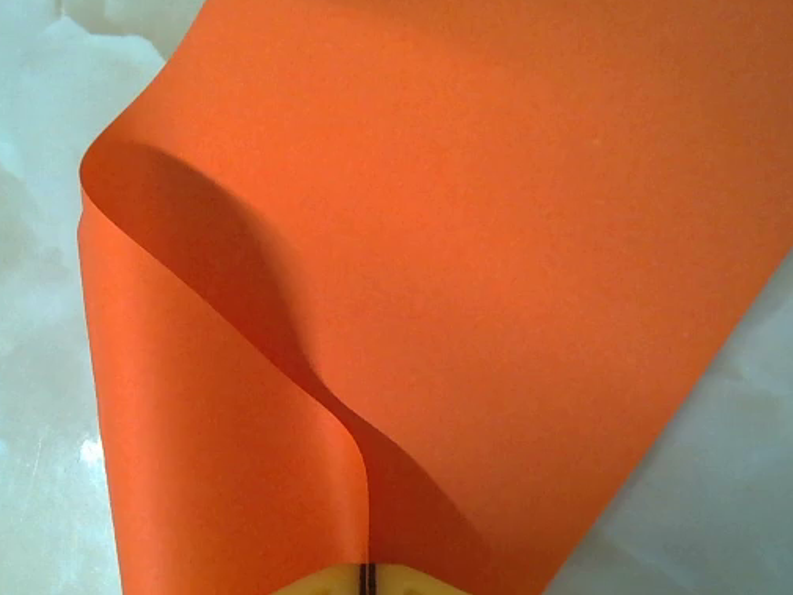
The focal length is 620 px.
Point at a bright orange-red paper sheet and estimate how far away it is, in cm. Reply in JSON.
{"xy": [426, 240], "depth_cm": 9.3}
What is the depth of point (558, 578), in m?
0.090
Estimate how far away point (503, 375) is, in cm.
9.0
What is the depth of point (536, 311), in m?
0.089
